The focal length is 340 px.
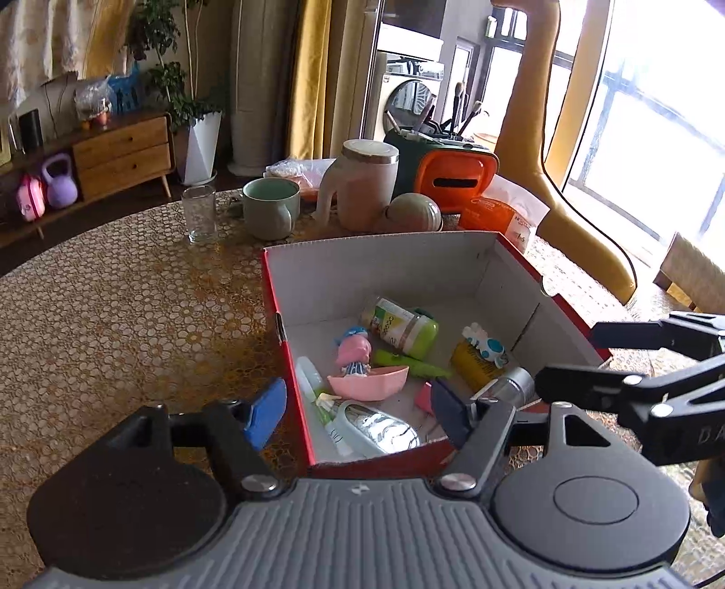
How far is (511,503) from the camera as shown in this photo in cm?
5.1

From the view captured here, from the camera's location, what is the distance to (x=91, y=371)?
28.8cm

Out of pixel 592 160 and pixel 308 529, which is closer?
pixel 308 529

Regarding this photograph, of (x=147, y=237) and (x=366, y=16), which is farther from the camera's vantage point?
(x=366, y=16)

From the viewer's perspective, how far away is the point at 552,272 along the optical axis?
1.795 feet

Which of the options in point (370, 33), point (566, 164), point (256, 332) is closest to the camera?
point (256, 332)

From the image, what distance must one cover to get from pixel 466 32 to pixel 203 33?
1869mm

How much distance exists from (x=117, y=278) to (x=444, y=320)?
1.509ft

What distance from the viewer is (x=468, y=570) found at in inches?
1.46

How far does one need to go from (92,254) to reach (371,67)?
159.9cm

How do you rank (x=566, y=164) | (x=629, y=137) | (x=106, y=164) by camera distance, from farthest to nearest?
1. (x=629, y=137)
2. (x=106, y=164)
3. (x=566, y=164)

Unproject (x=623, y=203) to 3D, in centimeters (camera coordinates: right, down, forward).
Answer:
(209.8, -78.0, 201.7)

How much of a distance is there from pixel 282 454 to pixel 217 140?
1.938 meters

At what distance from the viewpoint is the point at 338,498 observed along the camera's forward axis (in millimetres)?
56

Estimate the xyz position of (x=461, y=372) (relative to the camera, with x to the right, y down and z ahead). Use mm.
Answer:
(109, 75, 348)

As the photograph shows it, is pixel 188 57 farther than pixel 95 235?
Yes

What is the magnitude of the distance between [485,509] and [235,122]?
1984mm

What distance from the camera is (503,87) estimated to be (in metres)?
2.272

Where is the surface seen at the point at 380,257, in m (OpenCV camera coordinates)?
(0.022, -0.048, 0.365)

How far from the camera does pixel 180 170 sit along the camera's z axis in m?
1.558

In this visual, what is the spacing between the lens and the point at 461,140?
575 mm

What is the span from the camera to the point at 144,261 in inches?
17.10

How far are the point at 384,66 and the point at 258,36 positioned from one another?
2.323ft
